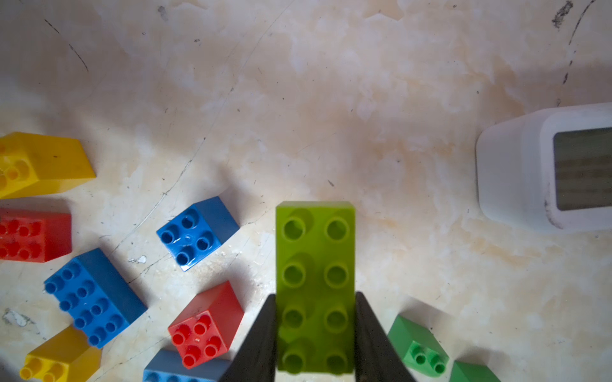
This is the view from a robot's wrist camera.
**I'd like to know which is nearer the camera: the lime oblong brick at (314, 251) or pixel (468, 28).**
lime oblong brick at (314, 251)

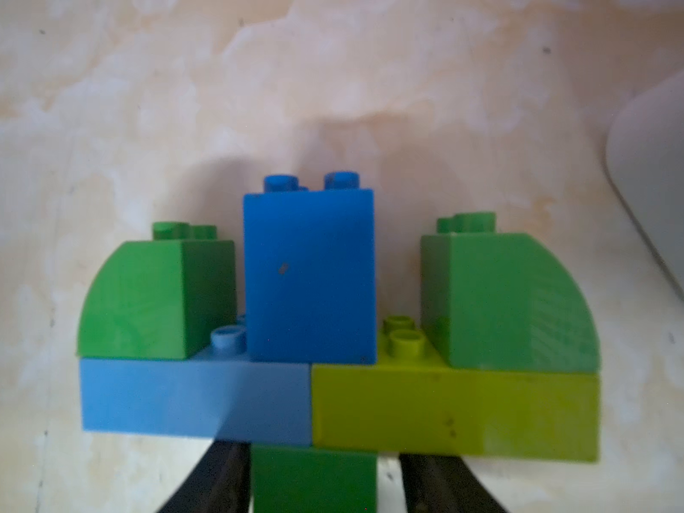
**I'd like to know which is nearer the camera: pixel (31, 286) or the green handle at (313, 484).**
green handle at (313, 484)

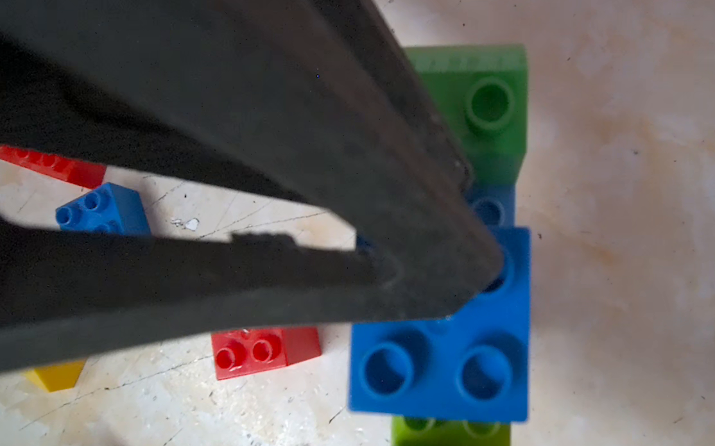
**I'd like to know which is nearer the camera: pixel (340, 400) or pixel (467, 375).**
pixel (467, 375)

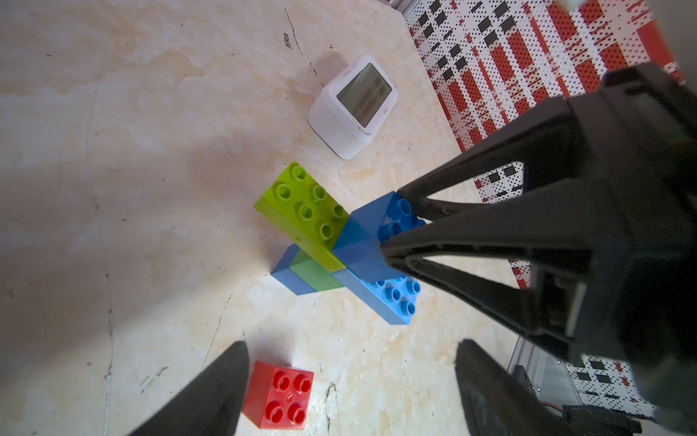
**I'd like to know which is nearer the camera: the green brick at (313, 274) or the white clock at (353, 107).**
green brick

